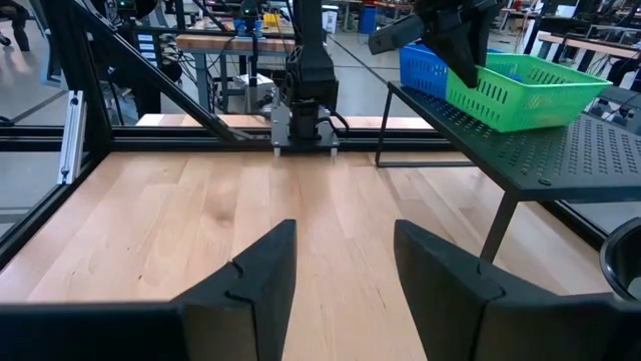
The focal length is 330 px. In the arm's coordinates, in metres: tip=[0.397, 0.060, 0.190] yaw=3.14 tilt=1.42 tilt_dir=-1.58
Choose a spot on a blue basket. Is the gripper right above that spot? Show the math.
Blue basket: at (424, 68)
Where the gripper would land: below the image
Offset right in the image: about 0.136 m
Offset up in the image: about 0.386 m
Image right, in the arm's axes = (cos(yaw), sin(yaw)) = (cos(3.14), sin(3.14)) = (-1.000, 0.002)
Image up, in the arm's axes = (-sin(yaw), cos(yaw)) = (-0.002, -1.000)
Move = offset right * image right + offset up * image up = 0.136 * (-1.000, 0.002) + 0.386 * (-0.002, -1.000) = (-0.137, -0.386) m
New position = tip + move = (0.397, 0.060) + (-0.137, -0.386) = (0.260, -0.326) m
Length of the move = sqrt((-0.137)^2 + (-0.386)^2) = 0.410 m
Lined up (within 0.02 m)? 0.410 >= 0.02, so no
